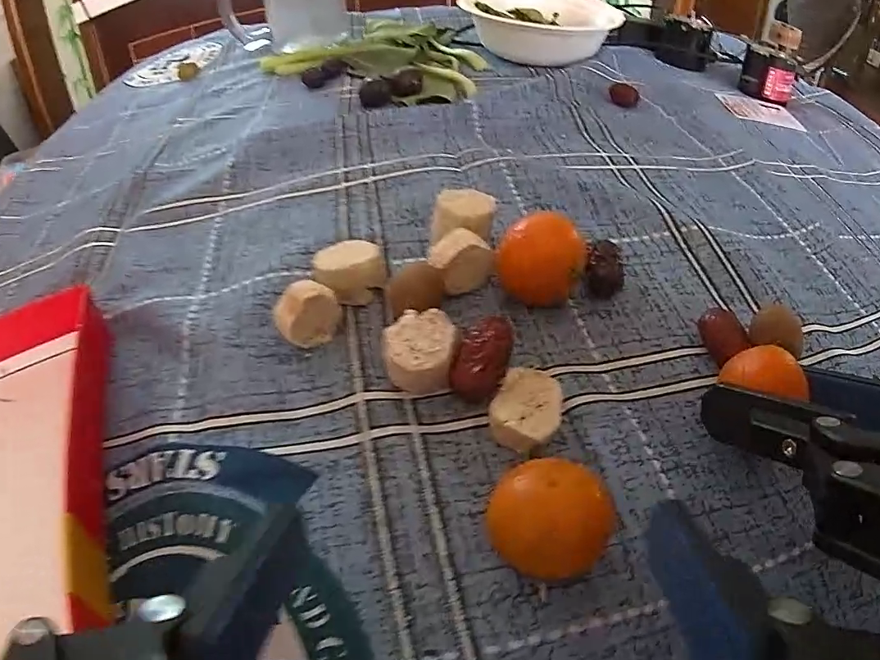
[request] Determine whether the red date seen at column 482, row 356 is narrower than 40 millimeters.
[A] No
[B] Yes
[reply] B
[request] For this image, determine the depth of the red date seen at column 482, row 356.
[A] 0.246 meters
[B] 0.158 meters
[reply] B
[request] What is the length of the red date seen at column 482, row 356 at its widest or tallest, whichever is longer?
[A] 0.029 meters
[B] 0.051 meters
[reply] A
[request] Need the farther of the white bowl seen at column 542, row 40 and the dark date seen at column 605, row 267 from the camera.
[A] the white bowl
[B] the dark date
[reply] A
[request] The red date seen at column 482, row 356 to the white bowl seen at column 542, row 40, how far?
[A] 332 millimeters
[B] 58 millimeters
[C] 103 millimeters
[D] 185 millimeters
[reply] A
